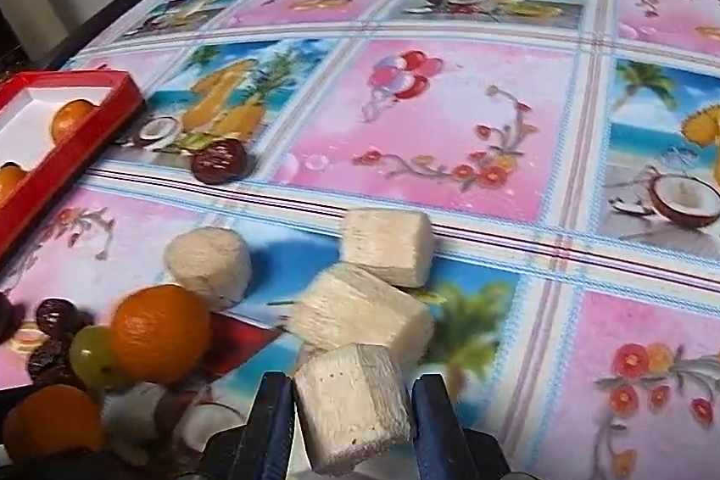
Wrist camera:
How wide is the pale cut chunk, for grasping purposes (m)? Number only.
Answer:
0.024
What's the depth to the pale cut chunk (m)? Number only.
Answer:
0.106
